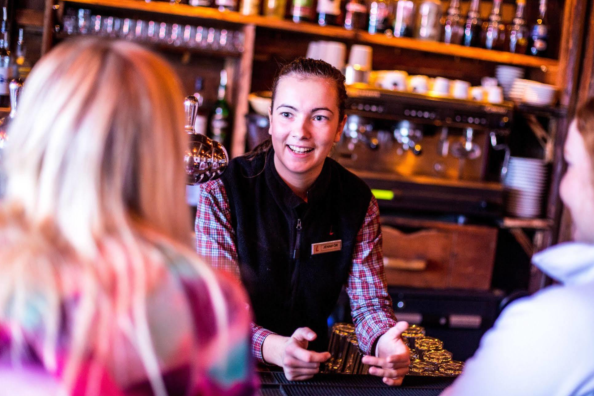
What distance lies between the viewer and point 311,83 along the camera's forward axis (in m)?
1.72

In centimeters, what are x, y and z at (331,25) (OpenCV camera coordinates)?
(18, -89, 338)

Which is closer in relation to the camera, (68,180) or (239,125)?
(68,180)

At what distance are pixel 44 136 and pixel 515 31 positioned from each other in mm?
3408

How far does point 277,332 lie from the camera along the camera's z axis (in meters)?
1.71

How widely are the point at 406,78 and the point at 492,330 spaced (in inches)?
103

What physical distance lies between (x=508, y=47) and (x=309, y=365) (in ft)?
9.68

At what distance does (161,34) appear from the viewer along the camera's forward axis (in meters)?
3.11

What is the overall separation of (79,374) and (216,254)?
0.95 m

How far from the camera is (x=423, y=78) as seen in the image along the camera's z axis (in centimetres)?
343

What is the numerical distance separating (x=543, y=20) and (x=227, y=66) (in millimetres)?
1855

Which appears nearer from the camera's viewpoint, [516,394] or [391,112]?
[516,394]

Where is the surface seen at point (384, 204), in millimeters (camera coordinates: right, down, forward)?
(440, 34, 3288)

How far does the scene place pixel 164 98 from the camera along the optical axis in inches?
30.9

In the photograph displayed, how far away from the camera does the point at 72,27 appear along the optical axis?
9.86 ft

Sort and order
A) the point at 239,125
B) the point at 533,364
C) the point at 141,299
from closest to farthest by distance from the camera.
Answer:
1. the point at 141,299
2. the point at 533,364
3. the point at 239,125

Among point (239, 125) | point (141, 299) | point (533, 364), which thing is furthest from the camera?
point (239, 125)

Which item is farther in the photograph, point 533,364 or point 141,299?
point 533,364

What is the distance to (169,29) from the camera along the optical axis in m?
3.13

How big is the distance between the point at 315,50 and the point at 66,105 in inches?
106

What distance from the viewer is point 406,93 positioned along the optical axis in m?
3.33

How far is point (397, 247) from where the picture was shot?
130 inches

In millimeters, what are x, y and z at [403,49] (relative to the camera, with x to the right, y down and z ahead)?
(610, -845, 3744)
